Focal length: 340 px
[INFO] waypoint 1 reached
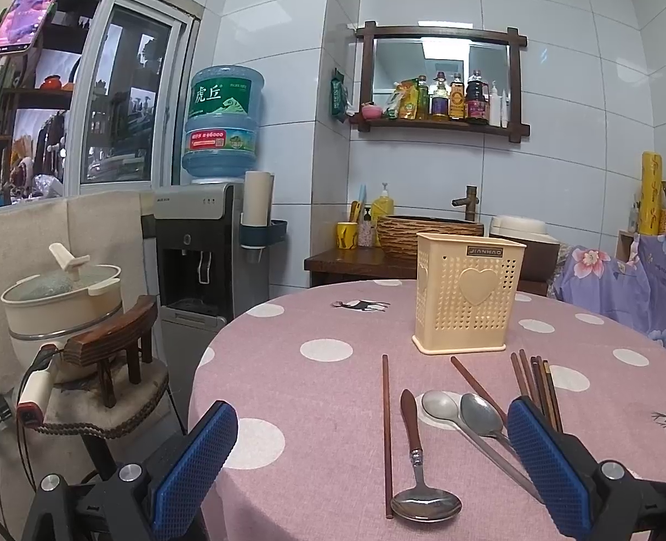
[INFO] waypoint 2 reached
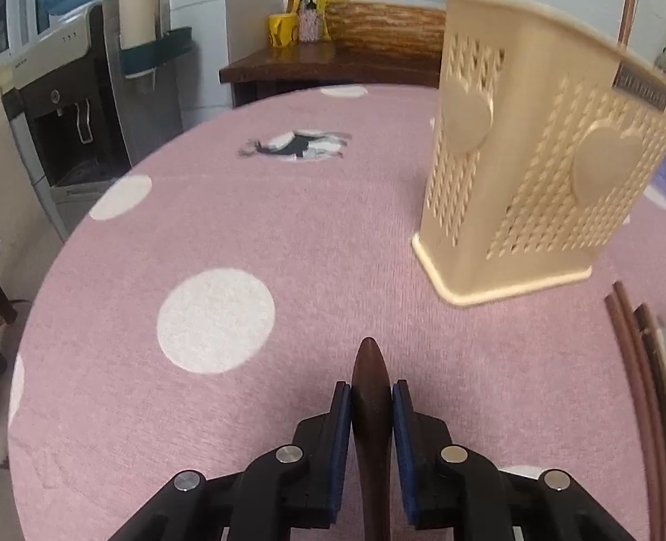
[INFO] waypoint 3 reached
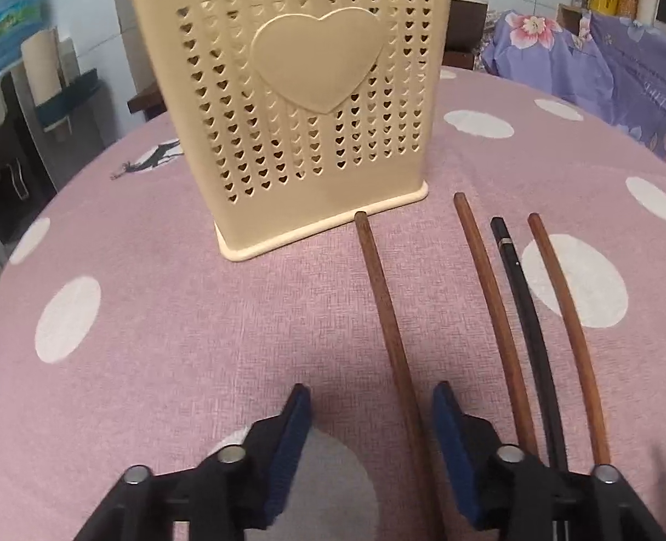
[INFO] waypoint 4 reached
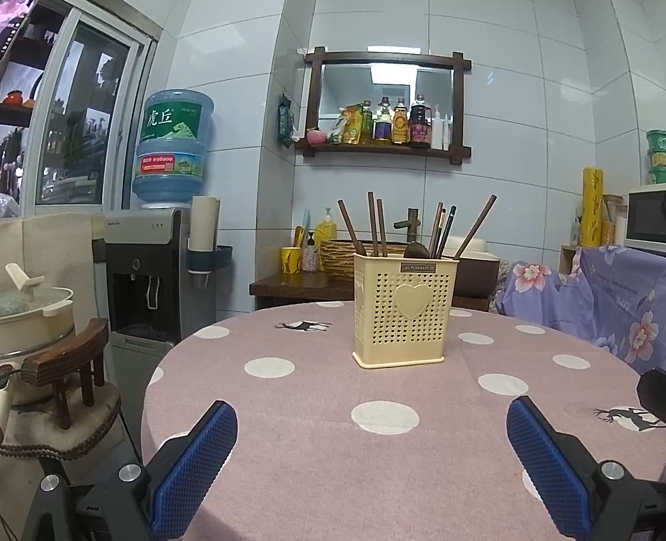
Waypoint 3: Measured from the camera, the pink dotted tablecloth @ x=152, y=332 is 15.6 centimetres away.
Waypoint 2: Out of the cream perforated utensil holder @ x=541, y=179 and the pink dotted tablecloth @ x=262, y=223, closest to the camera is the cream perforated utensil holder.
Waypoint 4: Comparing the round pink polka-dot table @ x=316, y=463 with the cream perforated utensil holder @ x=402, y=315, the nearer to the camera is the round pink polka-dot table.
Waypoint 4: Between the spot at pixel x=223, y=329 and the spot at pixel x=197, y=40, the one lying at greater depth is the spot at pixel x=197, y=40.
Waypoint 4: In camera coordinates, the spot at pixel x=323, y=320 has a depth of 69.0 centimetres.
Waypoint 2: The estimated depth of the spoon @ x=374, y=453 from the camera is 10.3 centimetres.
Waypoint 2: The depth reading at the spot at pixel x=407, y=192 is 25.6 centimetres.
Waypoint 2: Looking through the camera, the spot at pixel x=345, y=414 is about 9.5 centimetres away.
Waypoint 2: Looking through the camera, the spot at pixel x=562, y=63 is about 7.8 centimetres away.
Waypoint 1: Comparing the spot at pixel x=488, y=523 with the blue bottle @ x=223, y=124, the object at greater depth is the blue bottle @ x=223, y=124.
